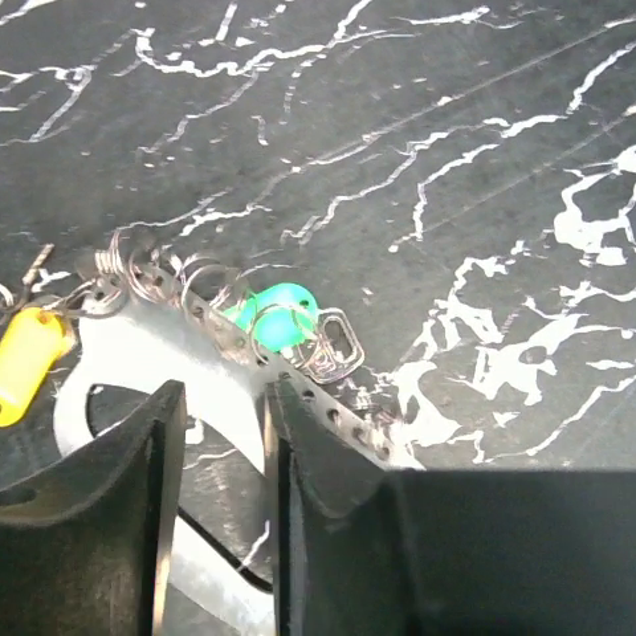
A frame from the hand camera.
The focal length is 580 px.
**After rotating the photo 90 degrees counterclockwise, is the green key near x=285, y=301 lower or higher than the yellow key tag near x=39, y=338?**
higher

**Were this image turned on its side counterclockwise, would the green key near x=285, y=301 be shown above or below the yellow key tag near x=39, y=338?**
above

